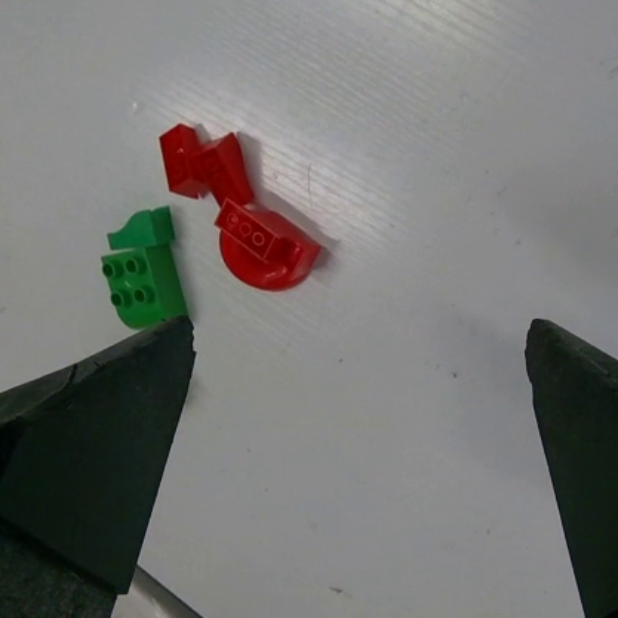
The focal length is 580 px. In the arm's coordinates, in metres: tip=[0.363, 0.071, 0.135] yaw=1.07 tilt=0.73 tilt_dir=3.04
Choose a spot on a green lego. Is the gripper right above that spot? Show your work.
Green lego: at (147, 295)
Spot straight below the gripper: (459, 245)
Error right in the picture ≈ -0.160 m
Error up in the picture ≈ -0.033 m
Picture right, in the arm's axes = (cos(yaw), sin(yaw)) = (cos(1.07), sin(1.07)) = (0.480, 0.877)
Picture up, in the arm's axes = (-sin(yaw), cos(yaw)) = (-0.877, 0.480)
Move = error right * picture right + error up * picture up = -0.160 * (0.480, 0.877) + (-0.033) * (-0.877, 0.480) = (-0.048, -0.156) m
Goal = tip + move = (0.363, 0.071) + (-0.048, -0.156) = (0.315, -0.085) m
Distance to move = sqrt((-0.048)^2 + (-0.156)^2) = 0.163 m
Lined up (within 0.02 m)? 0.163 >= 0.02, so no
